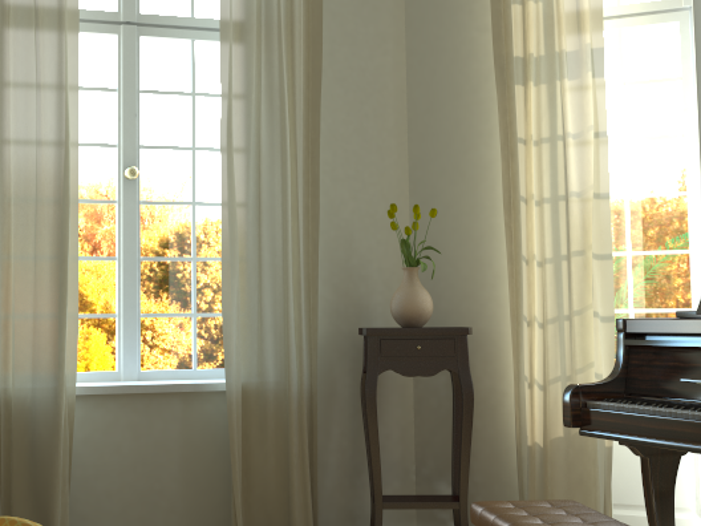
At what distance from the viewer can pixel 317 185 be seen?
583cm

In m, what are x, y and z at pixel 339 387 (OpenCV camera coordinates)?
(-0.06, 0.63, 6.03)

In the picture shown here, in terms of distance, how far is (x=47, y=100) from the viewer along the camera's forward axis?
5.32 meters

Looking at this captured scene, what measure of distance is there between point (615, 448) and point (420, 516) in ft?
3.40

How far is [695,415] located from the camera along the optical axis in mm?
3979

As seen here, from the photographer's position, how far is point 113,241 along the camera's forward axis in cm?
592

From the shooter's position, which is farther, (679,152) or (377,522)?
(679,152)

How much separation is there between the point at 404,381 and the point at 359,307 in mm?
457

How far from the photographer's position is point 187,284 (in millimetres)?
6066

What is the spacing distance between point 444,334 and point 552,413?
64cm

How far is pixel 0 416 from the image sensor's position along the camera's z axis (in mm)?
5204

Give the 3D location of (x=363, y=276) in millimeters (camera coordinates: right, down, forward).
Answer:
(62, 70, 6112)

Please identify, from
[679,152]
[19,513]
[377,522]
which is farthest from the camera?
[679,152]

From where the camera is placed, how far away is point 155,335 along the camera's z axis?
5.98 metres

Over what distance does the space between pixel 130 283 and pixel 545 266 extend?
205cm

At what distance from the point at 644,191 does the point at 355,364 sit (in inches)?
67.2

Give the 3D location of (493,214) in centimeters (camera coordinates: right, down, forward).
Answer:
(72, -25, 607)

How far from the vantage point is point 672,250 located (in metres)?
6.06

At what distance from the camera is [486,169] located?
6094 millimetres

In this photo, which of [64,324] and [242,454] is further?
[242,454]

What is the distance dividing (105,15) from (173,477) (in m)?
2.36

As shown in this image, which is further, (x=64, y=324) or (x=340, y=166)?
(x=340, y=166)

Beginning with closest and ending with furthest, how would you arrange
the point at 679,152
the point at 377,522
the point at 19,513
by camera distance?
the point at 19,513, the point at 377,522, the point at 679,152
